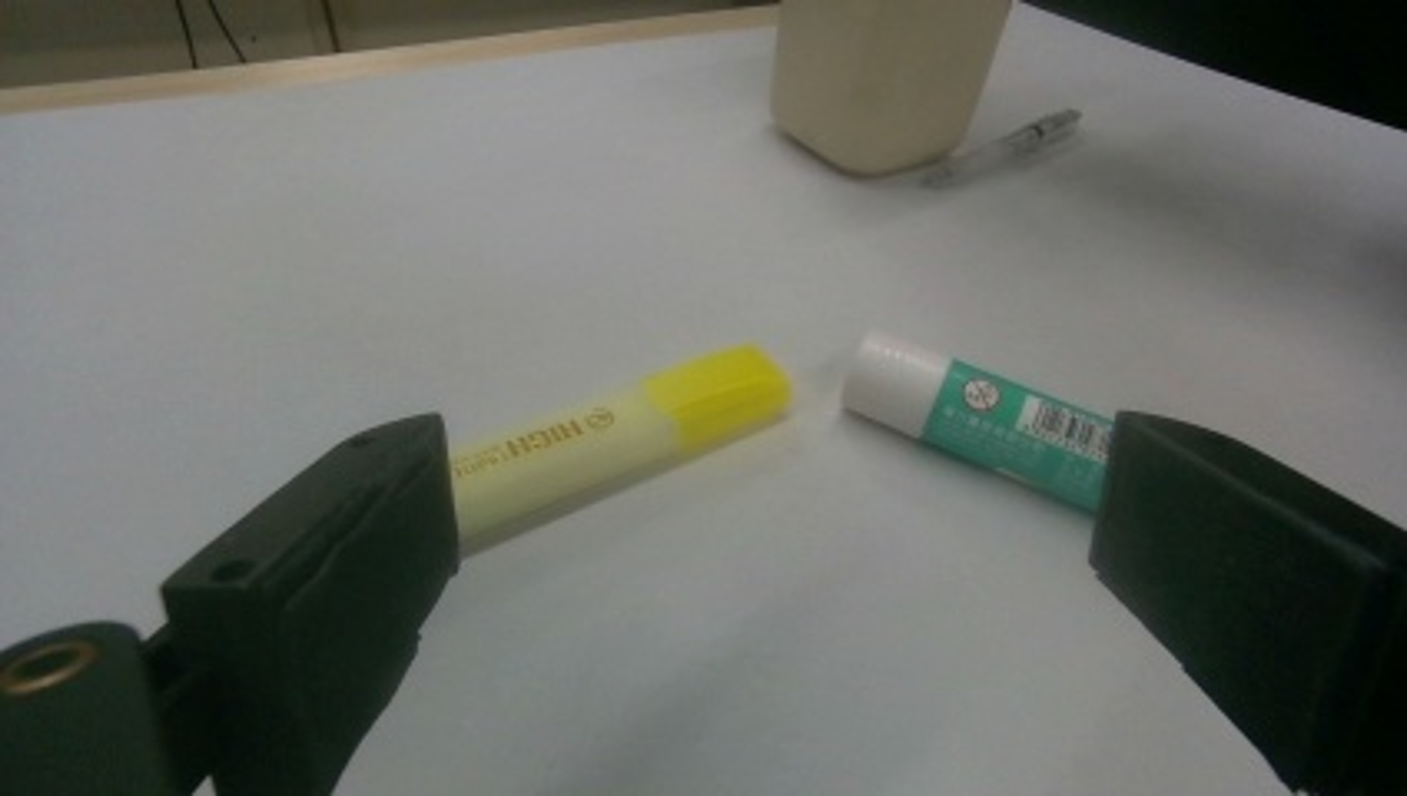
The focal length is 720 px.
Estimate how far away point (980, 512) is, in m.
0.198
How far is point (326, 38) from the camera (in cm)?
128.9
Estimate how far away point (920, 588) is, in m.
0.179
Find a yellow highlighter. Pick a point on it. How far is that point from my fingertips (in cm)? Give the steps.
Where the fingertips would meet: pixel (765, 446), depth ≈ 11.4 cm
Yellow highlighter: pixel (695, 406), depth ≈ 20.0 cm
Ahead = object depth - fingertip depth = 20.0 - 11.4 = 8.6 cm
Right of the fingertips ≈ -1.2 cm
Down from the fingertips ≈ -0.5 cm
Total distance = √(ahead² + right² + down²) = √(8.6² + (-1.2)² + (-0.5)²) = 8.7 cm
